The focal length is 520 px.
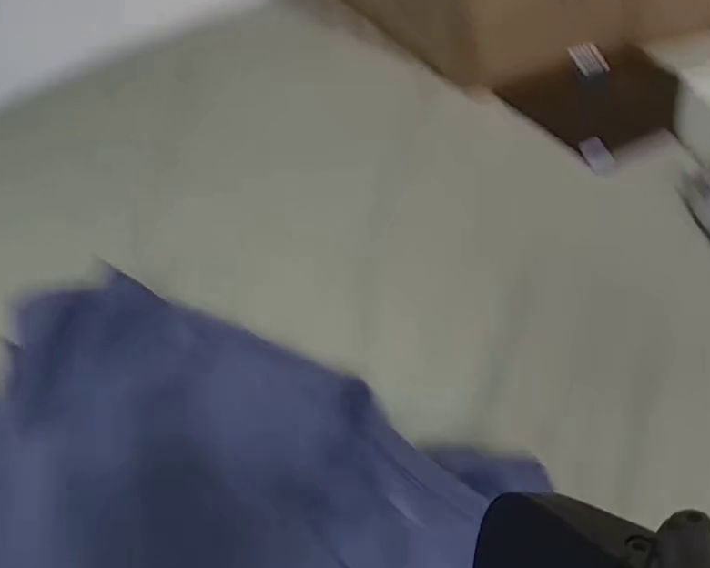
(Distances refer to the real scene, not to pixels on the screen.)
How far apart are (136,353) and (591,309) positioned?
13.95 inches

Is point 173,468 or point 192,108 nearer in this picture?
point 173,468

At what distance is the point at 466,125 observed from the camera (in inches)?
21.72

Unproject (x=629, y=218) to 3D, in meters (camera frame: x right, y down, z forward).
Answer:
(0.252, -0.053, 0.437)

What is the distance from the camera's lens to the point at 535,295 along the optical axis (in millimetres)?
395

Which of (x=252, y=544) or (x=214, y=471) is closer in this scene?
(x=252, y=544)

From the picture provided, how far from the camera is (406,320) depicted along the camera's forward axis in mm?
392

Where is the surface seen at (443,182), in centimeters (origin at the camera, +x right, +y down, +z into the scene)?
(8.8, -9.4, 49.3)

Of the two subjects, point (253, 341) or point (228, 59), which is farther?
point (228, 59)

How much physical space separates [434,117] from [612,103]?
0.721 ft

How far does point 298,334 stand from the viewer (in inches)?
15.39

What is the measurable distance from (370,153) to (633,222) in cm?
26.8

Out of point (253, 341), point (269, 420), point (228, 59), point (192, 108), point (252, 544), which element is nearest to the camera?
point (252, 544)

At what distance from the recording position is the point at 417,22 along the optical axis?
641 millimetres

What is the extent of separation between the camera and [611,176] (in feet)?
1.555

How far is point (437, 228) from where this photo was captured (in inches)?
17.82

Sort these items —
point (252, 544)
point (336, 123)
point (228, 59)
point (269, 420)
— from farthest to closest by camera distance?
point (228, 59) > point (336, 123) > point (269, 420) > point (252, 544)

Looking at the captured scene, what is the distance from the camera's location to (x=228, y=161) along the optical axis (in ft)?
1.835

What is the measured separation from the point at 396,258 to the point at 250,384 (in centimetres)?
16.0

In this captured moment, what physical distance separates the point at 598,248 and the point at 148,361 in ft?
1.241

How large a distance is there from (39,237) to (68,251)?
6.6 cm

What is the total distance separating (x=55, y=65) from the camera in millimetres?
877

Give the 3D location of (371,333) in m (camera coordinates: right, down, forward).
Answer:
(0.013, 0.036, 0.387)
